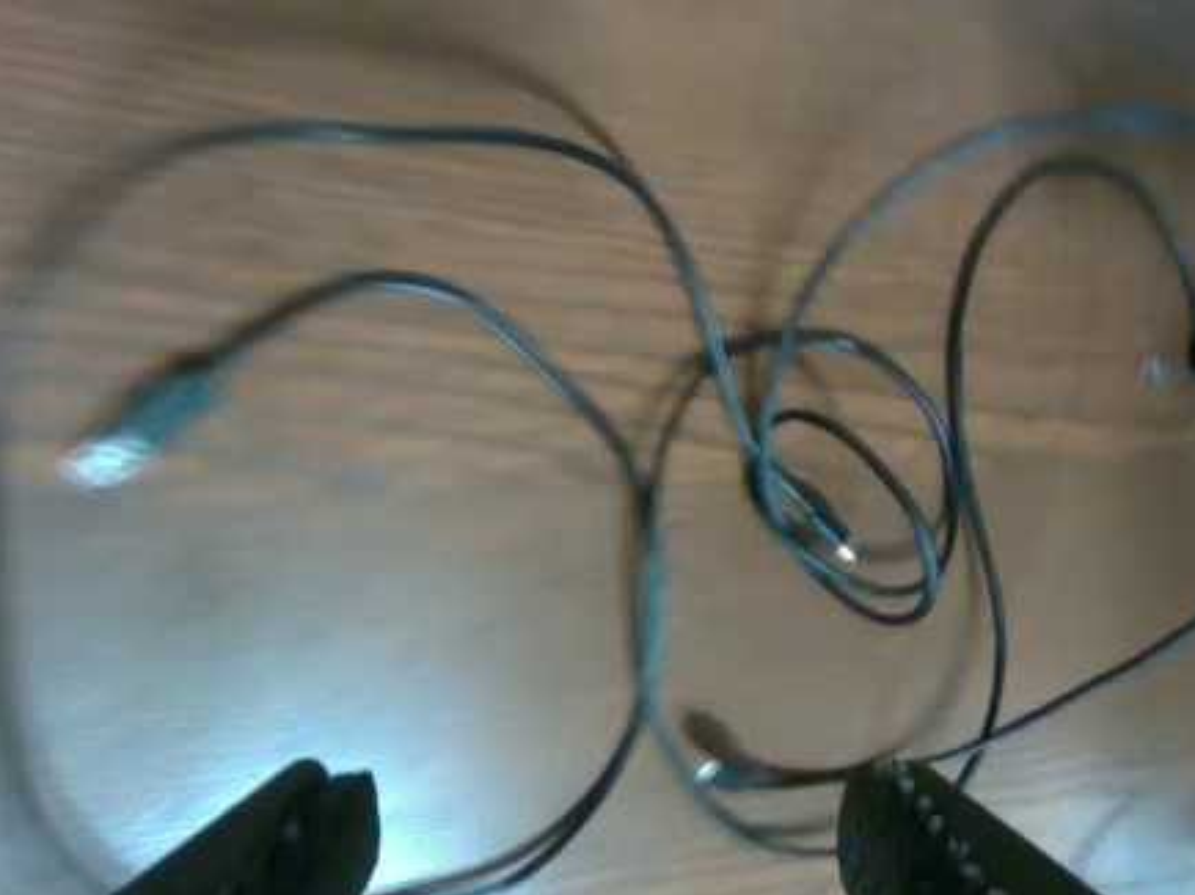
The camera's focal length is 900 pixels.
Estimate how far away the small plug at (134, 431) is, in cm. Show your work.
True span ≈ 5.2 cm
Opposite edges: (78, 484), (211, 361)
Span in pixels = sqrt((211 - 78)^2 + (484 - 361)^2) = 181 px
Depth = focal length * true span / span in pixels = 900 * 5.2 / 181 = 25.9 cm
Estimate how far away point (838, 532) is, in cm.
37.2
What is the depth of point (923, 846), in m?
0.085
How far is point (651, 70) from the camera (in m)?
0.320
